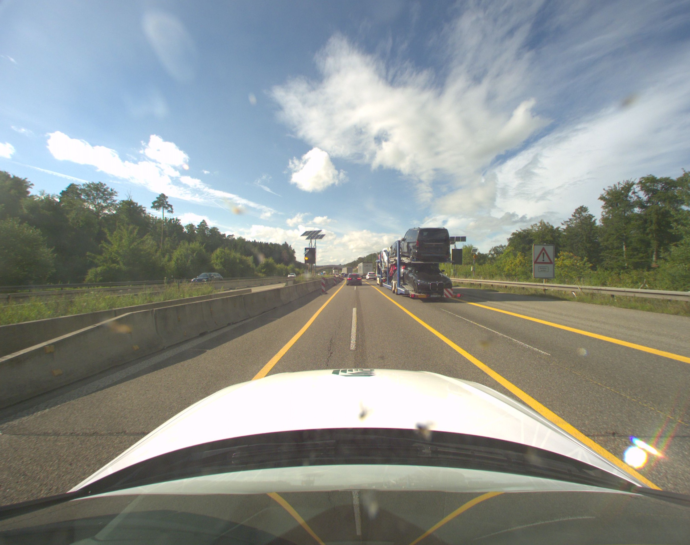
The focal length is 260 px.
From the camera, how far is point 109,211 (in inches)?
2609

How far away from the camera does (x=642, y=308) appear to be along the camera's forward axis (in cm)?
952

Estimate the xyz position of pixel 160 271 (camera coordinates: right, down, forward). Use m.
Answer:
(-27.17, 0.01, 37.09)

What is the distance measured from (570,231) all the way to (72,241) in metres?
120

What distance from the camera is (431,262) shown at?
43.8ft

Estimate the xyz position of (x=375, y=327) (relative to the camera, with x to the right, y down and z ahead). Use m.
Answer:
(0.69, 1.53, 7.06)

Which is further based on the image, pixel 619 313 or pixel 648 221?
pixel 648 221

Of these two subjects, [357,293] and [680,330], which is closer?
[680,330]

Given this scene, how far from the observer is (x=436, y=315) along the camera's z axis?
8.85 metres

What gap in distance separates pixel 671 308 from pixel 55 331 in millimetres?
16274

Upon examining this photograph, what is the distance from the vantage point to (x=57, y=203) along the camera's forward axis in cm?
4422

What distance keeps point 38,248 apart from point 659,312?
3895 centimetres

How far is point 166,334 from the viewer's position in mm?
5569

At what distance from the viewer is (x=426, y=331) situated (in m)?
6.55

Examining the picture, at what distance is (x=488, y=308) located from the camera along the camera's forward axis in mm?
10403

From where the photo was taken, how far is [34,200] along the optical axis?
41.1 m

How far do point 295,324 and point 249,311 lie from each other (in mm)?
2331

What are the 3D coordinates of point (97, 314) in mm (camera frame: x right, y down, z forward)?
(-4912, 828, 5018)

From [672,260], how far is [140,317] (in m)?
32.0

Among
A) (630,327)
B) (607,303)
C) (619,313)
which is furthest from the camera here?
(607,303)

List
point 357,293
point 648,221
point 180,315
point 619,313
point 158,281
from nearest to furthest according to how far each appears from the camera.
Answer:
point 180,315 → point 619,313 → point 357,293 → point 158,281 → point 648,221

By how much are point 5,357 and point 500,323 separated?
1004cm
